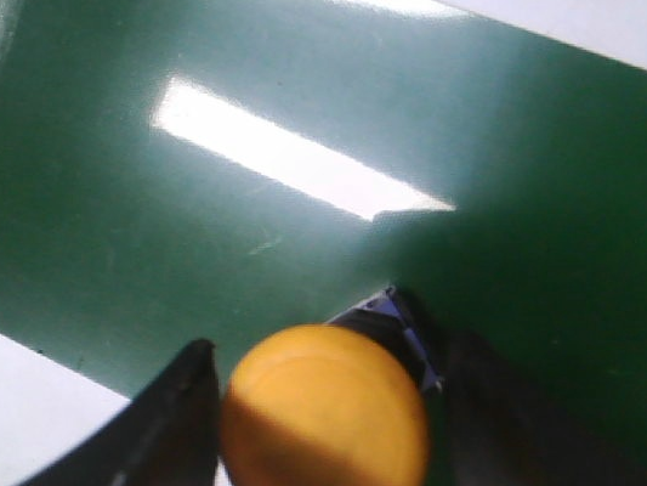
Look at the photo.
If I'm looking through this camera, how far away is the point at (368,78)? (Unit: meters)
0.177 meters
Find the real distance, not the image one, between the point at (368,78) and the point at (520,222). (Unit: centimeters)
6.1 centimeters
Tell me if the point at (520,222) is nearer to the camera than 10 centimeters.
No
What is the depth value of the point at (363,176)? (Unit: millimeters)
178 millimeters
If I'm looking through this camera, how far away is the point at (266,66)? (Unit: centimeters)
18.2 centimeters
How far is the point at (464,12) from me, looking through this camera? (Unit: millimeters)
172 millimeters
